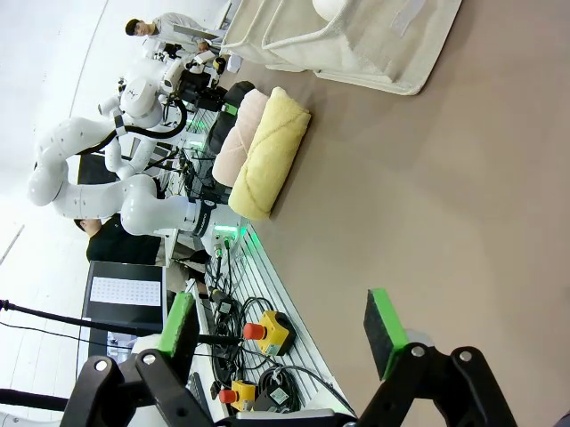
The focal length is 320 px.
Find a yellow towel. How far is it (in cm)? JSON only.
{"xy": [281, 129], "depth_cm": 50.5}
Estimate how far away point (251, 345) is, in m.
0.850
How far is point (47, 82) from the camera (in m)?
3.501
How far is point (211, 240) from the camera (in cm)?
106.8
